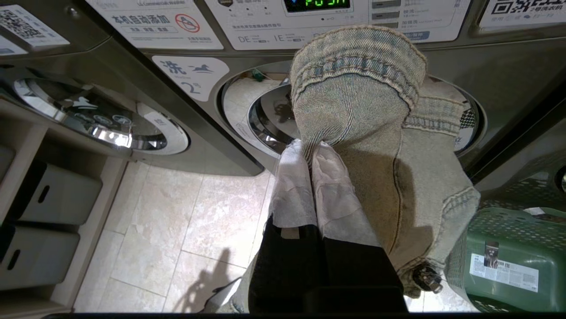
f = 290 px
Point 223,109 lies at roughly 2.1 feet from the camera.
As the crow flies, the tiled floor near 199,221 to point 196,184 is 0.6 feet.
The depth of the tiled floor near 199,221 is 4.3 feet.
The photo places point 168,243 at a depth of 4.3 feet.
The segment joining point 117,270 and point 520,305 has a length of 5.2 feet.
